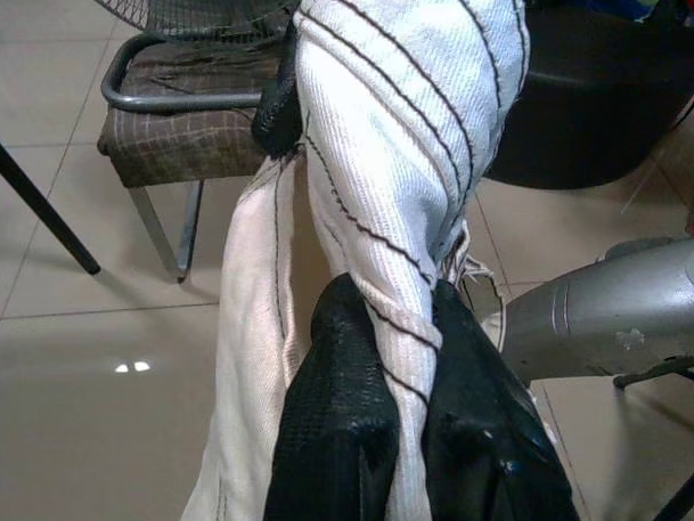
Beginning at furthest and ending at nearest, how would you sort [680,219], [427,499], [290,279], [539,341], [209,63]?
[680,219]
[209,63]
[539,341]
[290,279]
[427,499]

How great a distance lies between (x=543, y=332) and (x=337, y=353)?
0.36m

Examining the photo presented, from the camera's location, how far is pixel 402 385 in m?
0.06

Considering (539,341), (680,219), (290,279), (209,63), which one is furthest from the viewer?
(680,219)

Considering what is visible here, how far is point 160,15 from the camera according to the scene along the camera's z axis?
768mm

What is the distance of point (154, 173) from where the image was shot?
0.77m

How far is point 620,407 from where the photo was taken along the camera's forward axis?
0.93 metres

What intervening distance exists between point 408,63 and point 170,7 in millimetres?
848

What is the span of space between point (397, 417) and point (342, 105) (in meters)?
0.04

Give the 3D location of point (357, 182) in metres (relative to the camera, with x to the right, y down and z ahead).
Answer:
(0.001, -0.011, 0.066)

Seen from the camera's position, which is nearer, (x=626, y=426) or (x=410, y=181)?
(x=410, y=181)

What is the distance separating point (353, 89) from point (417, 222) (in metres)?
0.02

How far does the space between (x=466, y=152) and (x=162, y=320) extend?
100.2 cm

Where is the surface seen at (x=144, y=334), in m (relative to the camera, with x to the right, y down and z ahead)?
(-0.427, 0.157, 0.962)

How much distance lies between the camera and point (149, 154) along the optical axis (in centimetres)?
73.7

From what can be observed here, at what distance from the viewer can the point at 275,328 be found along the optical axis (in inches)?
4.70

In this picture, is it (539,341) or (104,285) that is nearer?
(539,341)

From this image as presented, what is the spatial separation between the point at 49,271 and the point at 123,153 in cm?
48.7

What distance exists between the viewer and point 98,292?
101.3cm

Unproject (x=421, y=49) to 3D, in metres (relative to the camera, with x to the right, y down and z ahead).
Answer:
(0.011, -0.032, 0.070)

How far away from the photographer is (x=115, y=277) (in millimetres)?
1036

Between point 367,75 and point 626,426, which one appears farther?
point 626,426

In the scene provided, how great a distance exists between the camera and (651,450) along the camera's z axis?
880 mm
